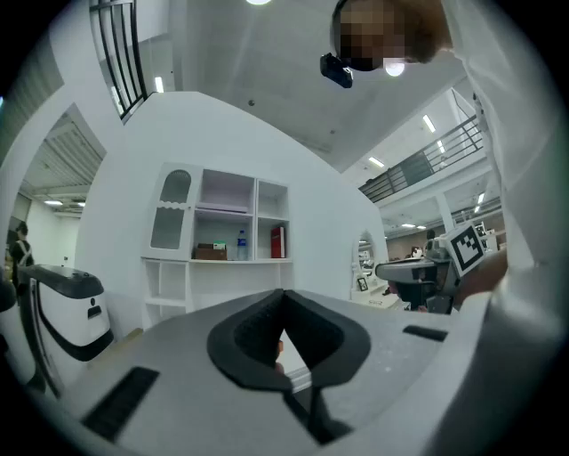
[INFO] range to the spot at pixel 334,291 (metres): 1.28
[INFO] depth diff the spot at pixel 378,148 - the spot at pixel 219,256 (metres): 3.11
[INFO] depth reading for the spot at pixel 345,151 (metres): 4.32
[INFO] the spot at pixel 362,289/the spot at pixel 337,125 farther from lens: spot at pixel 337,125
[INFO] the spot at pixel 347,131 distance from lens (metres): 3.85
[INFO] the spot at pixel 378,148 ↔ the spot at pixel 337,125 distance (metres): 1.75
